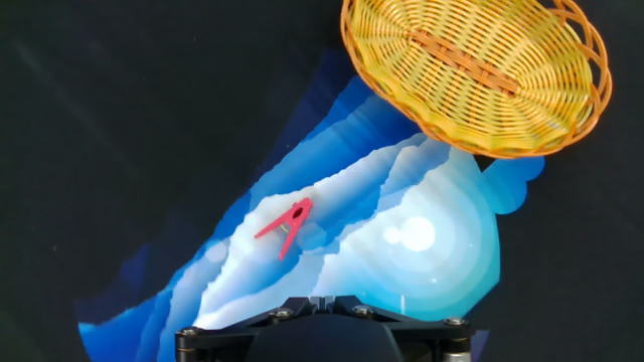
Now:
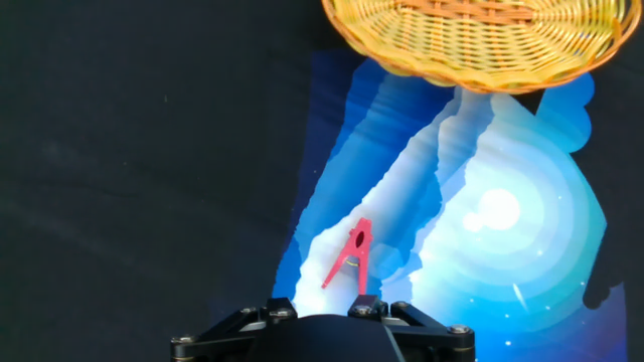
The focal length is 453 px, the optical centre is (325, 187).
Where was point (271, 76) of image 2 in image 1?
[284, 54]
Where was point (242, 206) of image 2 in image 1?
[219, 150]
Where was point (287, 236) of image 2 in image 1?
[245, 188]
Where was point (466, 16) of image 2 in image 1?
[462, 69]
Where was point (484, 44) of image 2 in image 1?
[465, 98]
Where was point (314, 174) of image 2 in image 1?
[285, 147]
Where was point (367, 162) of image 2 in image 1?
[331, 155]
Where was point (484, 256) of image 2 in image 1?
[389, 265]
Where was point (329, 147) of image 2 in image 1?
[306, 131]
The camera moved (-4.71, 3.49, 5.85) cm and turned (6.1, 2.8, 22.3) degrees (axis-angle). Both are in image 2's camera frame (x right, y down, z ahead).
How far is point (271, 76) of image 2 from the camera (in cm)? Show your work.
In image 1: (284, 54)
Lens distortion: small
With the camera's turn undone = (284, 54) rotated by (-6.1, -2.8, -22.3) degrees = (226, 132)
Parallax in y = 132 - 76 = 56 px
Pixels from centre = 132 - 187 = -55 px
Depth = (focal length * move down - pixels from centre * move ahead) / parallax = (453 * 3.49 - (-55) * 5.85) / 56 = (1580.97 - (-321.75)) / 56 = 1902.72 / 56 = 34.0 cm
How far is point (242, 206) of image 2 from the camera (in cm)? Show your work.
In image 1: (219, 150)
Lens distortion: small
With the camera's turn undone = (219, 150) rotated by (-6.1, -2.8, -22.3) degrees = (199, 245)
Parallax in x = 199 - 242 = -43 px
Pixels from centre = 199 - 325 = -126 px
Depth = (focal length * move right - pixels from centre * move ahead) / parallax = (453 * (-4.71) - (-126) * 5.85) / (-43) = (-2133.63 - (-737.1)) / (-43) = -1396.53 / (-43) = 32.5 cm
